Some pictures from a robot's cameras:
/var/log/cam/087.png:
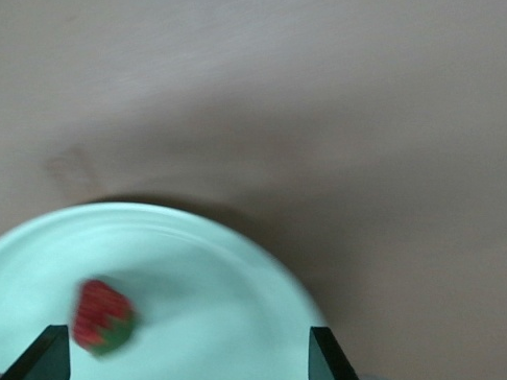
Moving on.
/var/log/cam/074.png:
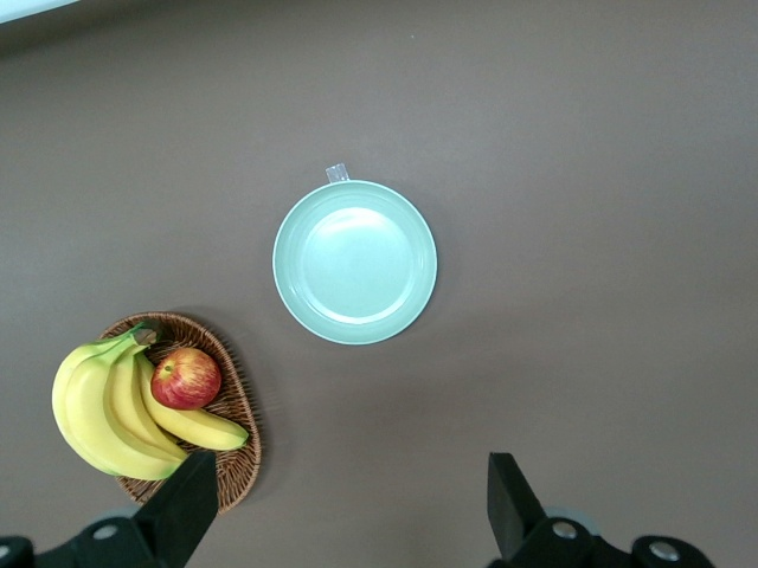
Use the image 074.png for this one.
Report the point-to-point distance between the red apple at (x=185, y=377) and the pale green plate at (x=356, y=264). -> approximately 24.0 cm
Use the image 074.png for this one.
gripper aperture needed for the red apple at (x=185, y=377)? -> approximately 7.9 cm
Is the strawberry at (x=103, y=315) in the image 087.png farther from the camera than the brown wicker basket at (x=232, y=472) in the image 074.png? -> no
